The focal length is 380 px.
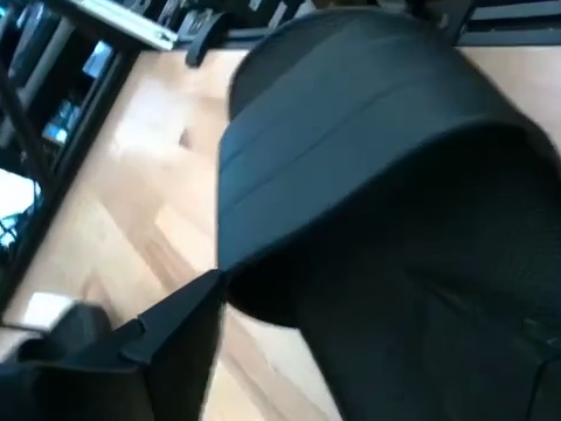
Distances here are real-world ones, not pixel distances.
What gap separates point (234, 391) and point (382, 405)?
0.088 metres

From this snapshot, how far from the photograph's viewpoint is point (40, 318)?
407 mm

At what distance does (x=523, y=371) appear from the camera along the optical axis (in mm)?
61

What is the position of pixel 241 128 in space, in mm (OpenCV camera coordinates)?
(-15, -32, 145)

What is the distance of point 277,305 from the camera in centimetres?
14.6

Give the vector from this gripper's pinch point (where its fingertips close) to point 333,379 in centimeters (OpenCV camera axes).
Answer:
(0.9, 3.8, 1.9)

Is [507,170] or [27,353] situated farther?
[27,353]

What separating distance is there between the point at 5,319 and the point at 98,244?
25.8cm

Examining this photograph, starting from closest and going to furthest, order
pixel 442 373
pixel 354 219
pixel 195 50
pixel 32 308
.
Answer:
pixel 442 373, pixel 354 219, pixel 195 50, pixel 32 308

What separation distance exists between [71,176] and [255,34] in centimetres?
34.8

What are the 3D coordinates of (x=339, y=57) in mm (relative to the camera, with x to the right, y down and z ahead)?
(20, -51, 127)

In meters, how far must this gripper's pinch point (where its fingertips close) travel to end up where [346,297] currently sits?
0.028

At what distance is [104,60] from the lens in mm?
550

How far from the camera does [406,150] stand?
0.098 metres

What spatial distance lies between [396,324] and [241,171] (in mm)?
73

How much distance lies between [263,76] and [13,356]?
28.6cm

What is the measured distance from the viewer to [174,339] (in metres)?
0.069

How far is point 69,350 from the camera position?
279 mm

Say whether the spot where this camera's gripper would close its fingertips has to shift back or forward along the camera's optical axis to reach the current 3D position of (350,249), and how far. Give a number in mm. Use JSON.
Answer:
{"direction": "forward", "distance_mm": 23}

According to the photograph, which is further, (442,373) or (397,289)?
(397,289)

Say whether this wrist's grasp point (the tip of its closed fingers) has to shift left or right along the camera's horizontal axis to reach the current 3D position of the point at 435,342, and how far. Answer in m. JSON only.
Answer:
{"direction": "right", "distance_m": 0.027}

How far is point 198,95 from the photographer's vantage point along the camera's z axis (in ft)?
1.095

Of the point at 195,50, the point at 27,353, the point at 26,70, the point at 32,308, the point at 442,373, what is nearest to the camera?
the point at 442,373

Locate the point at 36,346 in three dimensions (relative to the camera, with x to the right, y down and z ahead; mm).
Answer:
(-195, 109, 297)

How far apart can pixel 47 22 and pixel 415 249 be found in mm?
785

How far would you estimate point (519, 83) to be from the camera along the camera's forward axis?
5.59 inches

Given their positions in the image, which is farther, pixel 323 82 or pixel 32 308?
pixel 32 308
